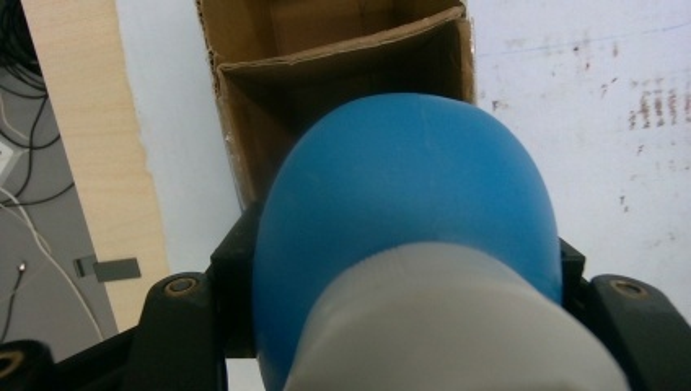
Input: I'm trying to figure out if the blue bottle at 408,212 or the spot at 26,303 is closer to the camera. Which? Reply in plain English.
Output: Of the blue bottle at 408,212 and the spot at 26,303, the one in front from the camera's view is the blue bottle at 408,212.
